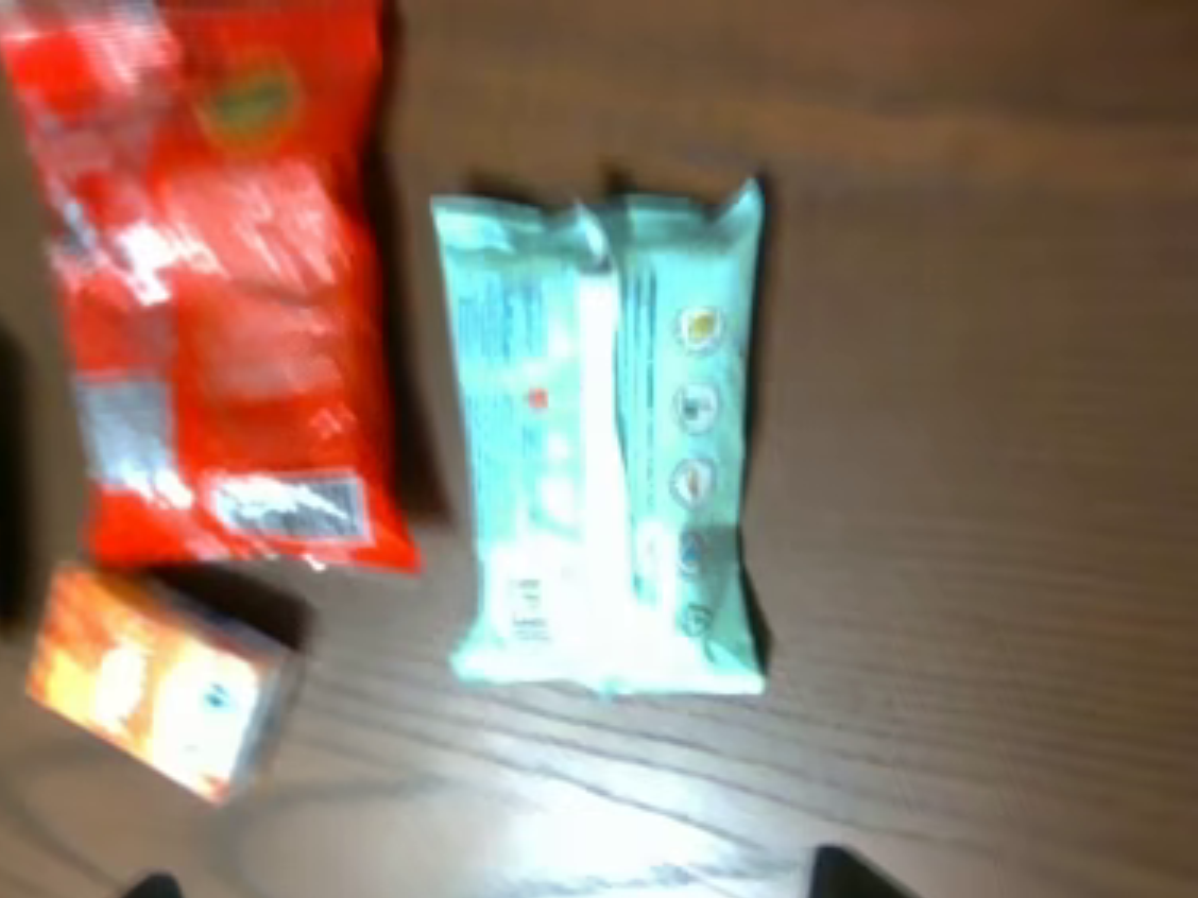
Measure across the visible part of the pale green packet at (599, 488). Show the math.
Actual size: about 12.5 cm
Edge pixels: (599, 208), (599, 689)
Size in the image = 689 - 208 = 481 px
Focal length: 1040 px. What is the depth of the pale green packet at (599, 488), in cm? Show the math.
Depth = focal length * actual size / size in the image = 1040 * 12.5 / 481 = 27.0 cm
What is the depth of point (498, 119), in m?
0.277
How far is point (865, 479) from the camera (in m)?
0.266
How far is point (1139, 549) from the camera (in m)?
0.249
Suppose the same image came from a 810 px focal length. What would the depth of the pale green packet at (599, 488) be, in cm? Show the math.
Depth = focal length * actual size / size in the image = 810 * 12.5 / 481 = 21.0 cm
